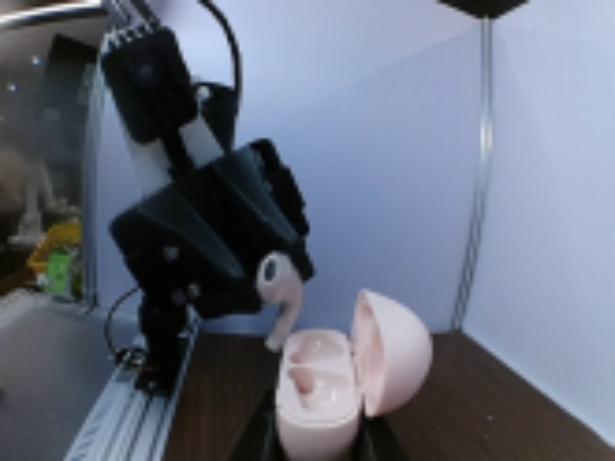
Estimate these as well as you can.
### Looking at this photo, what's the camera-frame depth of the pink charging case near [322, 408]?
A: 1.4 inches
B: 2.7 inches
B

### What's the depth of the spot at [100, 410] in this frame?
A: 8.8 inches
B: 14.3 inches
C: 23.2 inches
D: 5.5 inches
B

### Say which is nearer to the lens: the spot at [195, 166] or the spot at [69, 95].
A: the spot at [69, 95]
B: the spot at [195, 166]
B

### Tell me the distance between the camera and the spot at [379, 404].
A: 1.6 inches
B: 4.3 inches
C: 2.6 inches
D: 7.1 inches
C

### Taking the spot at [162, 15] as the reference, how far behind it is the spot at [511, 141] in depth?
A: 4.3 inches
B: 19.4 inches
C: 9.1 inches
A

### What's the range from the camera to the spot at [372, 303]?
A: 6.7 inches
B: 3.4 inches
B

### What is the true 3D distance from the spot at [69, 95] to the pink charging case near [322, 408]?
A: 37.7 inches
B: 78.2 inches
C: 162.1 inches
A

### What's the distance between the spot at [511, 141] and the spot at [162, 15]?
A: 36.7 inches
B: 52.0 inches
A

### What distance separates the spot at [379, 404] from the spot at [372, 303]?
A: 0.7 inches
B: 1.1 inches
B

